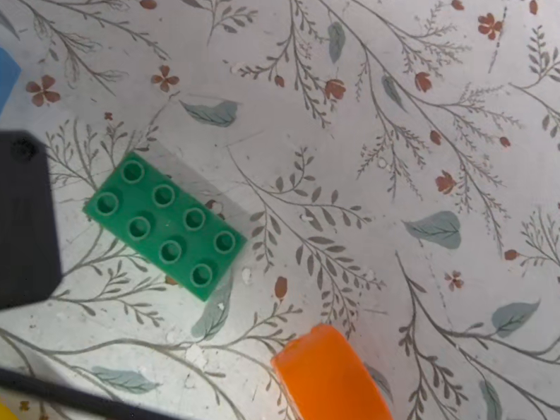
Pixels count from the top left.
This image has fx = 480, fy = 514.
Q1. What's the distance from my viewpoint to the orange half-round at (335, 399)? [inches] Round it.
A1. 8 inches

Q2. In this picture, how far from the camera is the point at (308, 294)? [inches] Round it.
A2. 9 inches

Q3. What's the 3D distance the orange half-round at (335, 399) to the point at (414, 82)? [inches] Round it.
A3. 6 inches

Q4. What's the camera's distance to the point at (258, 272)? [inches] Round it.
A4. 9 inches

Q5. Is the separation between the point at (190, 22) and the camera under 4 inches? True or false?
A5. false

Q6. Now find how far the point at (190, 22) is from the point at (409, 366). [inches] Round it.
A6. 8 inches

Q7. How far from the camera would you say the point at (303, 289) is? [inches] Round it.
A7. 9 inches

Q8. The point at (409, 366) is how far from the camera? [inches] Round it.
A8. 9 inches

